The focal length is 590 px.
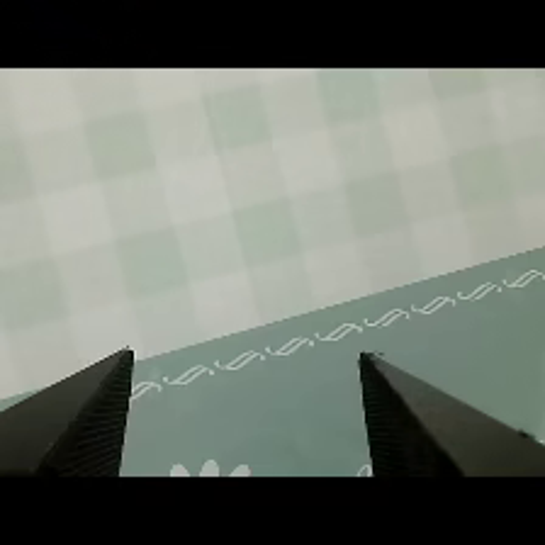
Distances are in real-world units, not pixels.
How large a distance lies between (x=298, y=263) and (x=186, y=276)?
7.6cm

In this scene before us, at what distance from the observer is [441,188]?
1.347 feet

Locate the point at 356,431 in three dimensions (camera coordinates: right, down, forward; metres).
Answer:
(0.070, 0.103, 0.401)

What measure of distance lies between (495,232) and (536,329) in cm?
7.7

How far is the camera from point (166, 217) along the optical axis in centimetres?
38.3

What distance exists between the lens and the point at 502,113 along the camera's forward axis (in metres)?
0.417

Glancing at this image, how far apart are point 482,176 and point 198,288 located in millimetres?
216

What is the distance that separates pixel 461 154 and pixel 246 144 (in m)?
0.152

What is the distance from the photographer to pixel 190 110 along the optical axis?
385 mm

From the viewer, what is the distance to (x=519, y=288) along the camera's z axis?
0.419 m

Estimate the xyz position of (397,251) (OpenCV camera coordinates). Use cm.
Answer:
(10.0, -2.1, 40.6)

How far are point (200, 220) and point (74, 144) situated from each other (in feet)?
0.308

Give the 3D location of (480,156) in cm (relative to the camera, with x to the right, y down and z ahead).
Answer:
(16.1, -8.9, 41.4)

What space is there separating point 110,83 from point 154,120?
3.6 centimetres

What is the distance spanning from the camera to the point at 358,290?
15.83 inches

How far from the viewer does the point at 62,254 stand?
1.226ft

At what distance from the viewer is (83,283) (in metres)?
0.375

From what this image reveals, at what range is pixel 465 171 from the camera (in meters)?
0.413
